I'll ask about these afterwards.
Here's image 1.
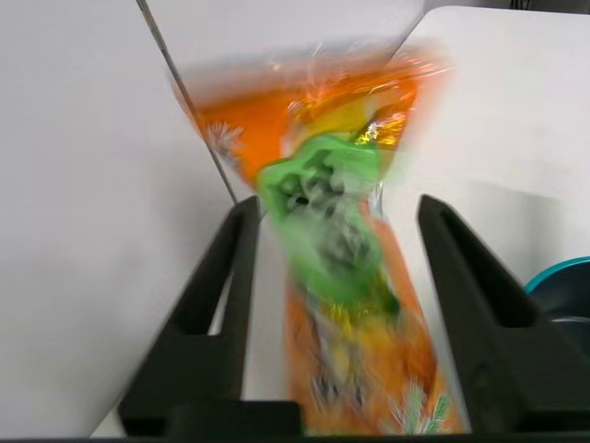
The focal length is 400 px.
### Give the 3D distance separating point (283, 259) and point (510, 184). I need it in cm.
20.0

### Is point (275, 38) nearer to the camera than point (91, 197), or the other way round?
point (91, 197)

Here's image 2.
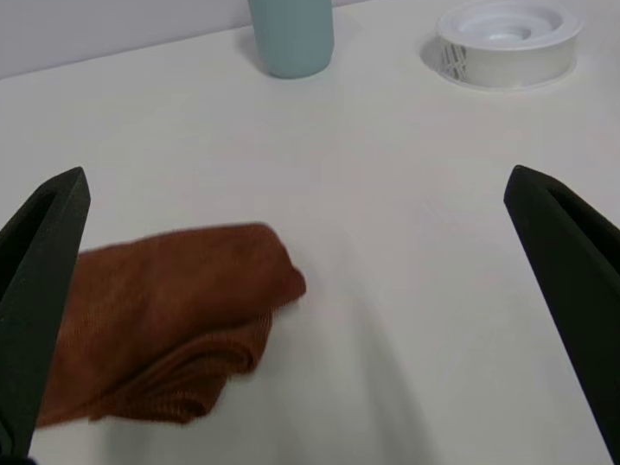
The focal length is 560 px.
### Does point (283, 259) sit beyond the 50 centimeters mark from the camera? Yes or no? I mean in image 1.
no

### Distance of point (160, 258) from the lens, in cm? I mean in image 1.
33.4

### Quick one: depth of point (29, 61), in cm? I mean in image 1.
44.8

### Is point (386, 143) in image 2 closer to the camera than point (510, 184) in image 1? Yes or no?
no

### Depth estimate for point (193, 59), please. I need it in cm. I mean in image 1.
47.4

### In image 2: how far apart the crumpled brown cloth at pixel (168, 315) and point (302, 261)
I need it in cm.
9.1

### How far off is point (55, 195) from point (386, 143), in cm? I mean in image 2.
30.8

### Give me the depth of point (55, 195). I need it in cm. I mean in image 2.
10.3

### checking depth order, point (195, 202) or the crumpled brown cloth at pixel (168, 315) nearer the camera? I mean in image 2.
crumpled brown cloth at pixel (168, 315)

